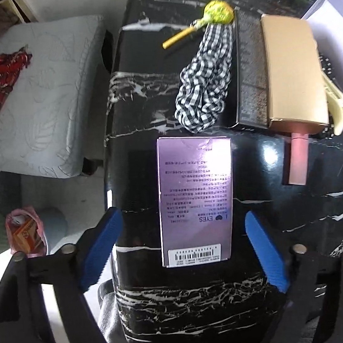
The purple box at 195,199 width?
~5.0 centimeters.
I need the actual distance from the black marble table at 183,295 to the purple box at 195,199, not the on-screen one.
~9.3 centimeters.
